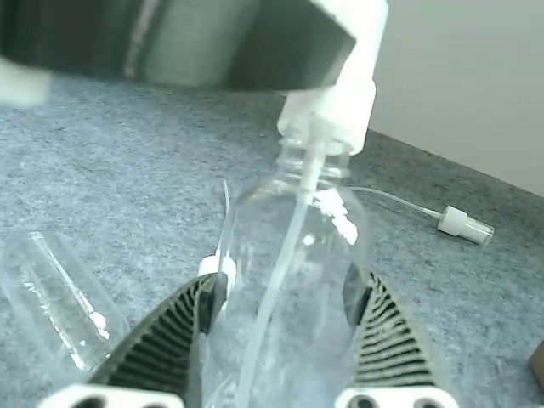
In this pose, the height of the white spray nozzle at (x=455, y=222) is 2.1 centimeters.
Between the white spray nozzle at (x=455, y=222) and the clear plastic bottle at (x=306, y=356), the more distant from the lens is the white spray nozzle.
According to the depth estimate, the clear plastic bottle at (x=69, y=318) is 22.9 centimeters from the camera.
